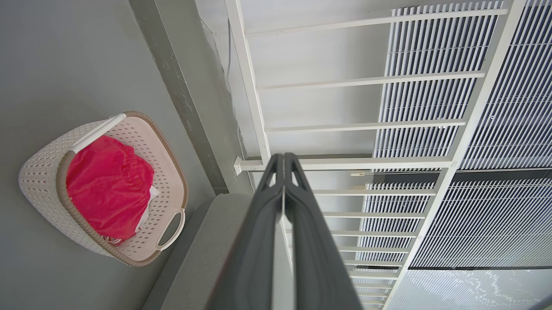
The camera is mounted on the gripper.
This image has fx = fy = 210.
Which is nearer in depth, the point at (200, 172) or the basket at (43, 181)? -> The basket at (43, 181).
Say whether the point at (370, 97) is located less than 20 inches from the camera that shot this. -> No.
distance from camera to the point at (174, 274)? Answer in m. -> 0.556 metres.
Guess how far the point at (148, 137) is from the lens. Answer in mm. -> 470 millimetres.
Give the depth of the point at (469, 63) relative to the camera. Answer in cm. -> 66.1 centimetres.
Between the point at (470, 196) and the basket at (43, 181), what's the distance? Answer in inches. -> 58.3 inches.
